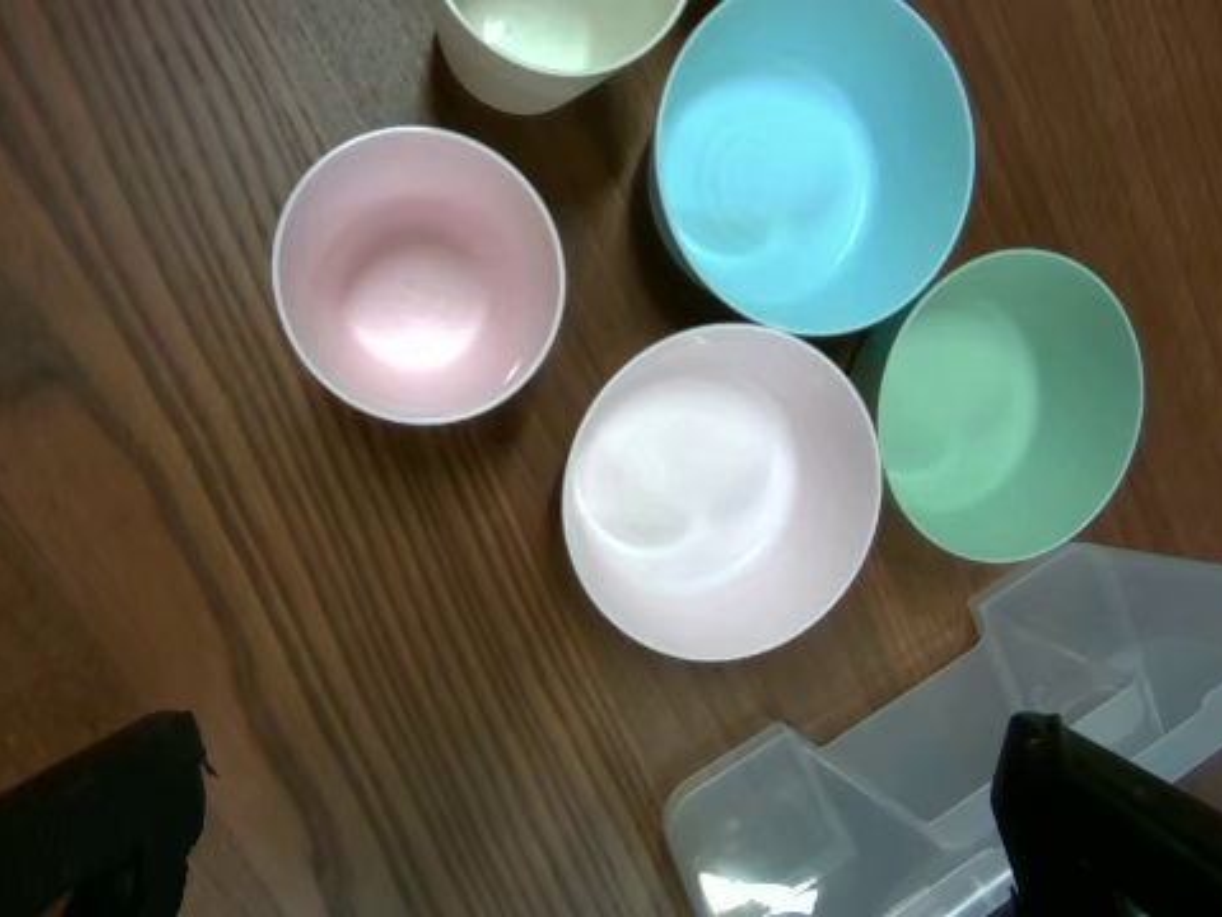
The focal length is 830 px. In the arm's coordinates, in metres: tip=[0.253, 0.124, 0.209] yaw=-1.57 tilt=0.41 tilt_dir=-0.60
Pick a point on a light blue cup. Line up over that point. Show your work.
Light blue cup: pixel (815, 151)
Going straight down, the gripper lands at: (460, 479)
Gap right in the image ≈ 0.139 m
Gap up in the image ≈ 0.126 m
Image right, in the arm's axes = (cos(yaw), sin(yaw)) = (cos(-1.57), sin(-1.57)) = (0.001, -1.000)
Image up, in the arm's axes = (-sin(yaw), cos(yaw)) = (1.000, 0.001)
Move = gap right · image right + gap up · image up = 0.139 · (0.001, -1.000) + 0.126 · (1.000, 0.001) = (0.126, -0.139) m
New position = tip + move = (0.253, 0.124) + (0.126, -0.139) = (0.379, -0.015) m
Length of the move = √(0.126² + (-0.139)²) = 0.188 m
Lined up already (within 0.02 m)? 0.188 ≥ 0.02, so no
